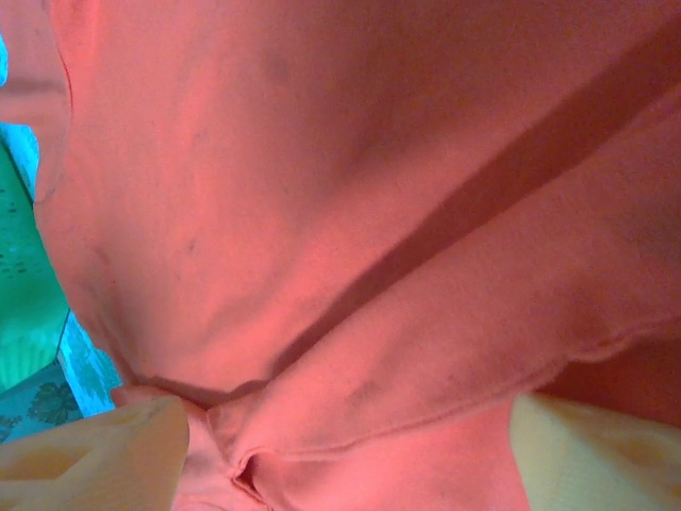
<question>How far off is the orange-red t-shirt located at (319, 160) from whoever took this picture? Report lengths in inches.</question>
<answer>4.9</answer>
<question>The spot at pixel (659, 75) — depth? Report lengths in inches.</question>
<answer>2.6</answer>
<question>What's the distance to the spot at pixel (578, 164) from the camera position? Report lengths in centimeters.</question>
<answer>7.8</answer>
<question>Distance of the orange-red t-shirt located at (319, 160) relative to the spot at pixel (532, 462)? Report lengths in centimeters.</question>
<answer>9.3</answer>
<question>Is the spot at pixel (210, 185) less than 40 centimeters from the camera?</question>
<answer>Yes</answer>
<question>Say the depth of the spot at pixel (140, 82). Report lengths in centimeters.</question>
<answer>18.7</answer>
